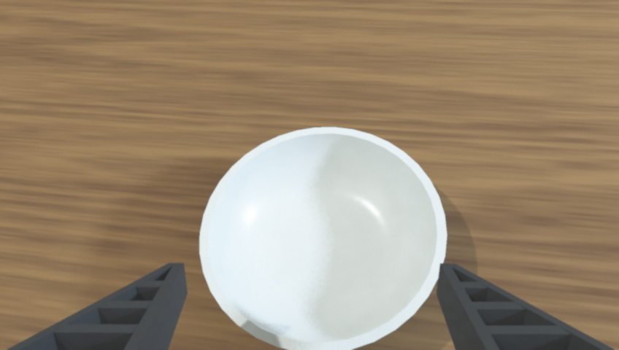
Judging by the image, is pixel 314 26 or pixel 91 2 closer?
pixel 314 26

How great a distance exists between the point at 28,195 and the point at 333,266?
0.455 feet

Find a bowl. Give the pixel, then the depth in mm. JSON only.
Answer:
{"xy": [323, 239], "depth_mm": 176}

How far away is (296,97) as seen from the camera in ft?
0.722

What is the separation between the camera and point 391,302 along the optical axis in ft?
0.500

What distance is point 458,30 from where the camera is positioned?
0.761 feet

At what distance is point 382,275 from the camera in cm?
16.5

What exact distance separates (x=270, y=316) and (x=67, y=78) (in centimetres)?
17.3

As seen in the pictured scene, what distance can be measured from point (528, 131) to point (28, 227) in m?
0.213

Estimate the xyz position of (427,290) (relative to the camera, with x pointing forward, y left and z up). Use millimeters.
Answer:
(143, -36, -35)

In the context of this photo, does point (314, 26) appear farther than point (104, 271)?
Yes

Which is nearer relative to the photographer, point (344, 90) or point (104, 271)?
point (104, 271)

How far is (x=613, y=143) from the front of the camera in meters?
0.189

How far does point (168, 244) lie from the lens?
0.611 ft

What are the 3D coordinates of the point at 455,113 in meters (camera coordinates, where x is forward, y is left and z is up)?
(0.205, -0.064, 0.027)

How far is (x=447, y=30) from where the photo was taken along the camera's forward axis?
0.233 meters

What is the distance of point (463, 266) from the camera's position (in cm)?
16.9

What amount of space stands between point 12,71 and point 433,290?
0.787 feet
